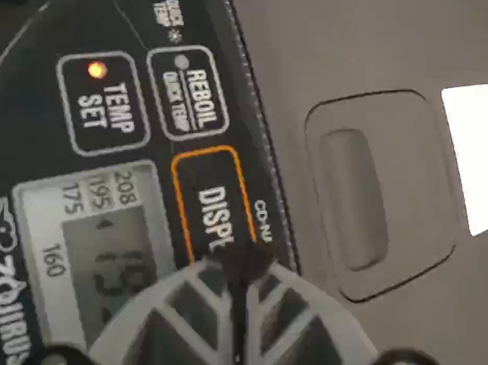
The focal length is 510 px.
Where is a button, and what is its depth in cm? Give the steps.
Position in the image: (101, 89)
Edge pixels: (93, 52), (112, 151)
Size in pixels = sqrt((112 - 93)^2 + (151 - 52)^2) = 101 px
Real size ≈ 2.2 cm
Depth = focal length * real size / size in pixels = 510 * 2.2 / 101 = 11.1 cm
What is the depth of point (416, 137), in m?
0.162
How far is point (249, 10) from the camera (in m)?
0.138
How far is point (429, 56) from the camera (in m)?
0.178
